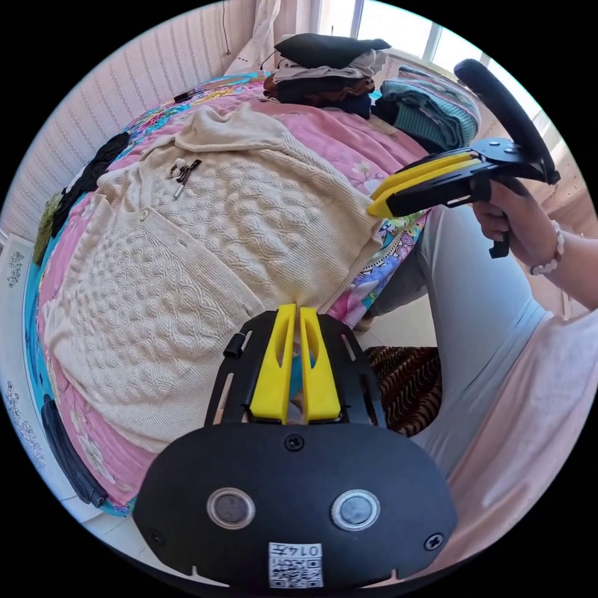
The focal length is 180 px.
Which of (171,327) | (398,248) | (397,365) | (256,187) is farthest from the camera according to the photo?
(397,365)

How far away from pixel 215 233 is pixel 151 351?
0.549ft

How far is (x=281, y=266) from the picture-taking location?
0.603 feet

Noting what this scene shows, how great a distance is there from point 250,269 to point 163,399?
0.634 ft

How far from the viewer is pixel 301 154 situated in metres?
0.20

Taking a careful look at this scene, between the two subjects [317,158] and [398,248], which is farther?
[398,248]

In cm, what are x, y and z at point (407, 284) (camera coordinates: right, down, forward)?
(31.5, -5.9, 47.0)

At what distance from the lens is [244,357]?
81 mm

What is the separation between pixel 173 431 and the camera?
5.82 inches

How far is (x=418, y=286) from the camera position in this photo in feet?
1.45

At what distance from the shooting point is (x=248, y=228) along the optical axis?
187 mm

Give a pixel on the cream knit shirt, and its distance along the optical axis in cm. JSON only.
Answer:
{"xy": [205, 249], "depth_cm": 18.5}

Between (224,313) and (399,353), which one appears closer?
(224,313)

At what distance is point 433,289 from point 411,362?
0.676ft

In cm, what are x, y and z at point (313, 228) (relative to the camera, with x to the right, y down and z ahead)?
(1.4, -9.1, 20.1)

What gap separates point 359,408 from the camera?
61mm

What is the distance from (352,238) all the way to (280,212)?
0.317 ft

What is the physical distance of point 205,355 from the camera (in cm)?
17.4
